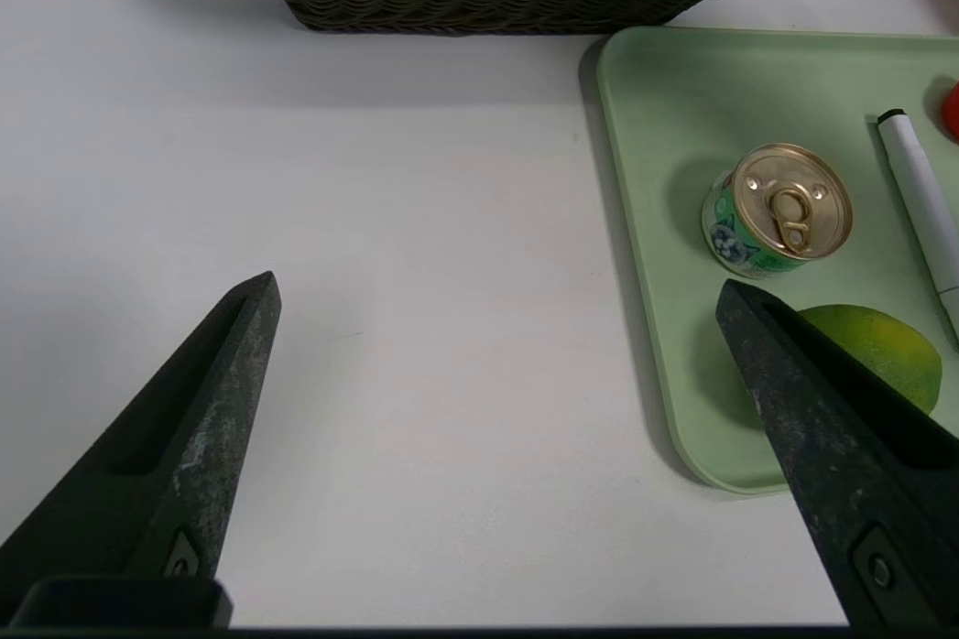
how wide the tin can is, in metres?
Around 0.074 metres across.
